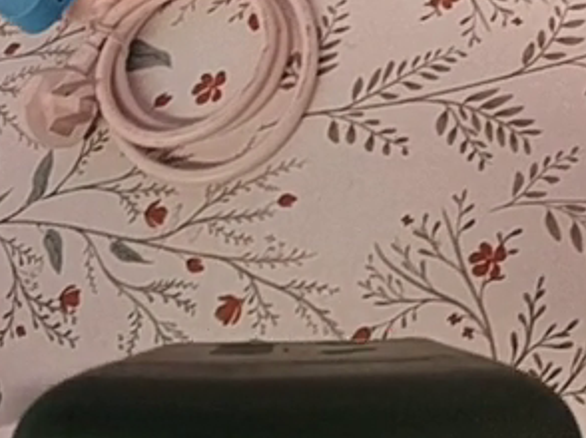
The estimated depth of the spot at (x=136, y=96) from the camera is 30.7 cm.
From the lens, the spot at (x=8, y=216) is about 31.1 cm away.
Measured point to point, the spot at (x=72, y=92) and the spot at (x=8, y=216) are 7.1 cm apart.
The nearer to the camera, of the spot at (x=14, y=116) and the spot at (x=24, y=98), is the spot at (x=24, y=98).
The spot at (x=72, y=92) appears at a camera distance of 29.1 cm.
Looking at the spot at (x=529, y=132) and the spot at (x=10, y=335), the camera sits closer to the spot at (x=529, y=132).
